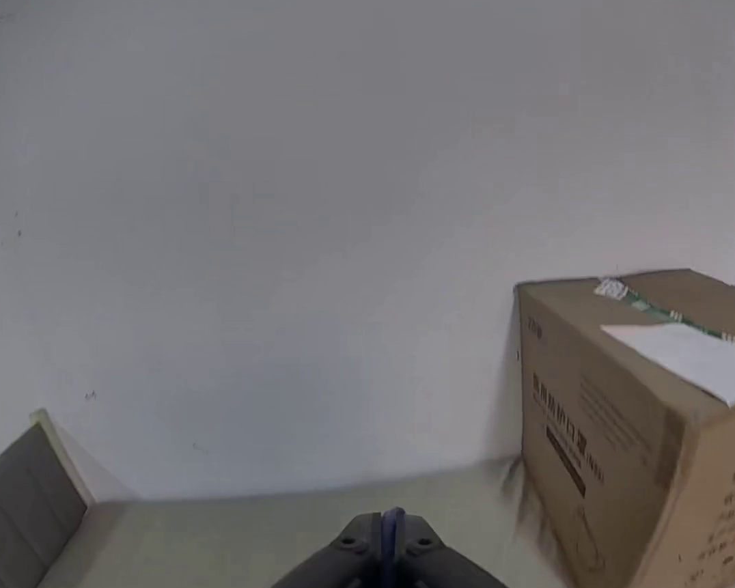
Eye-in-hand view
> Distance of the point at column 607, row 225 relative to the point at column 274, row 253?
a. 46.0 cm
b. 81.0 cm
b. 81.0 cm
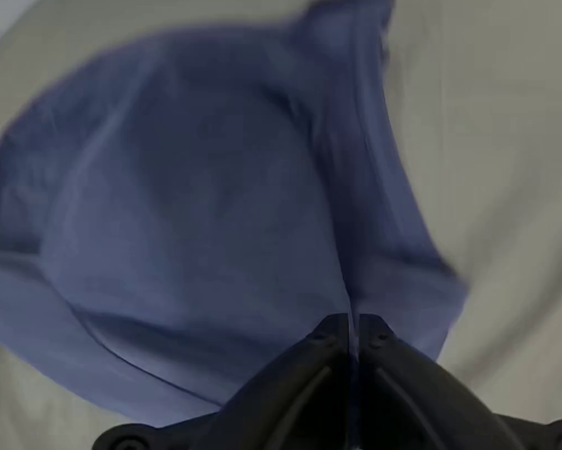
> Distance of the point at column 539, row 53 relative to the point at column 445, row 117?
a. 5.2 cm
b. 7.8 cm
b. 7.8 cm
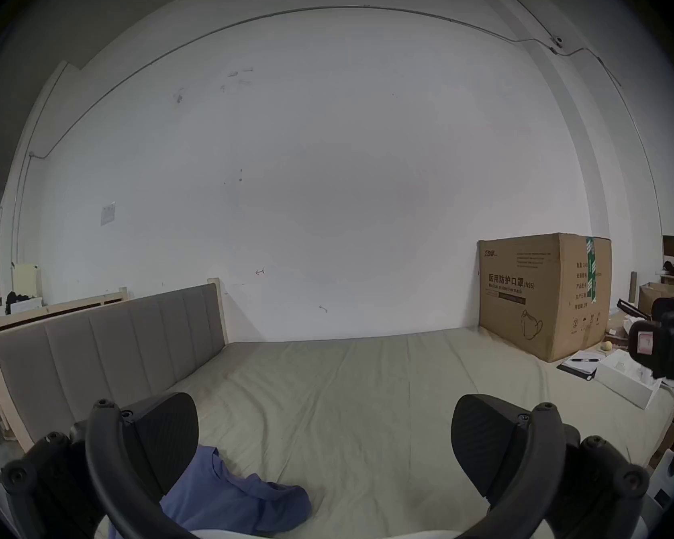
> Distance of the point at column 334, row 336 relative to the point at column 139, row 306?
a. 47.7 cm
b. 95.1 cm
b. 95.1 cm
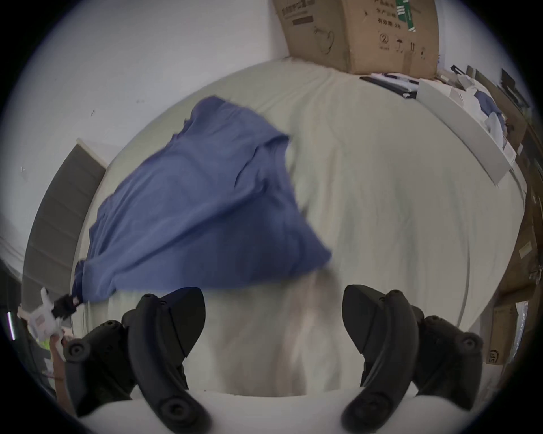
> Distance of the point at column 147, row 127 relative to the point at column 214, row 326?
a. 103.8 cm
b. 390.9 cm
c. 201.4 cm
a. 103.8 cm
